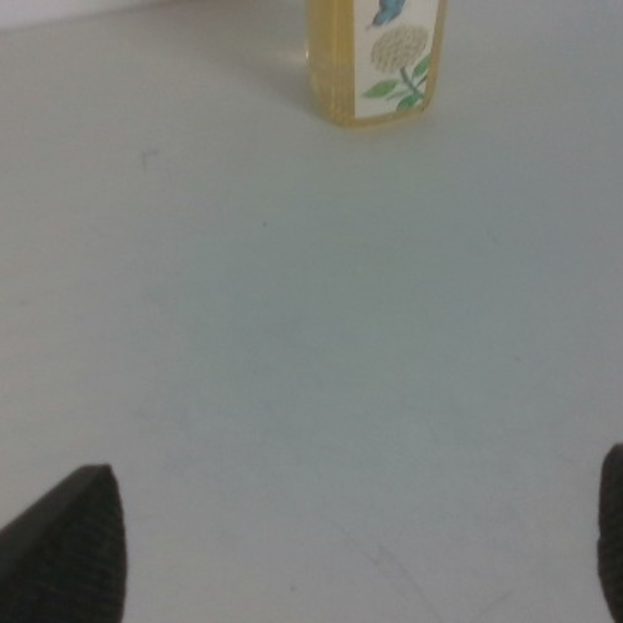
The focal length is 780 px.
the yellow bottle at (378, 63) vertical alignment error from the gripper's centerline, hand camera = Up: 0.043 m
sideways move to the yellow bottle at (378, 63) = Right: 0.013 m
